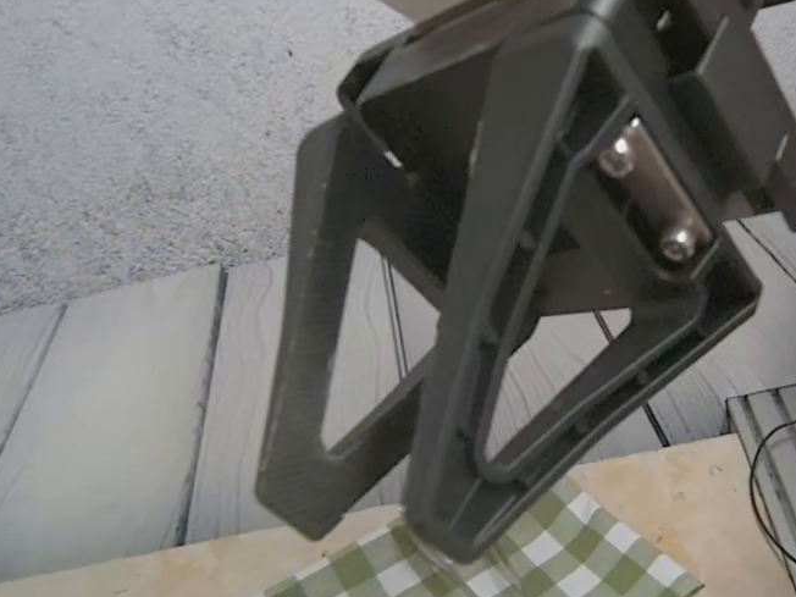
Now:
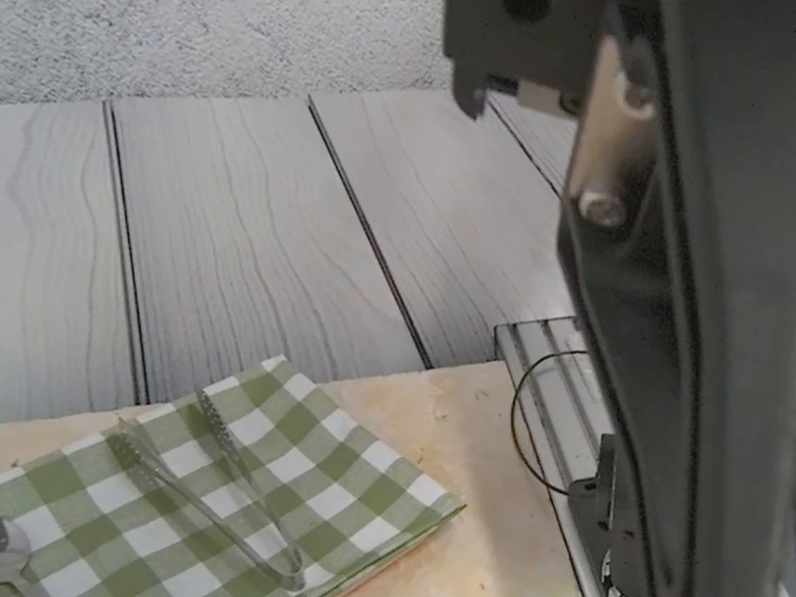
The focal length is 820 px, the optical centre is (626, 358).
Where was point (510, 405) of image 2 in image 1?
[746, 480]
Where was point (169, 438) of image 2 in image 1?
hidden
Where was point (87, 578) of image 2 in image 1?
out of view
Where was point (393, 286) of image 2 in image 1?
hidden
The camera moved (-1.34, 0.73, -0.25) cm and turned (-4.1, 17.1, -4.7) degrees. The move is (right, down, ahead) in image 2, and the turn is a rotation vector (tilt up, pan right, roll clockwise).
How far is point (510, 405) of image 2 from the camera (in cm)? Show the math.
Same point in image 1: (746, 480)
Lens distortion: small, but non-square pixels can throw off triangulation
Depth by eye ≈ 65.1 cm
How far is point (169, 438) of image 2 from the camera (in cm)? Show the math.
Same point in image 1: hidden, so can't triangulate
Depth by eye ≈ 55.5 cm
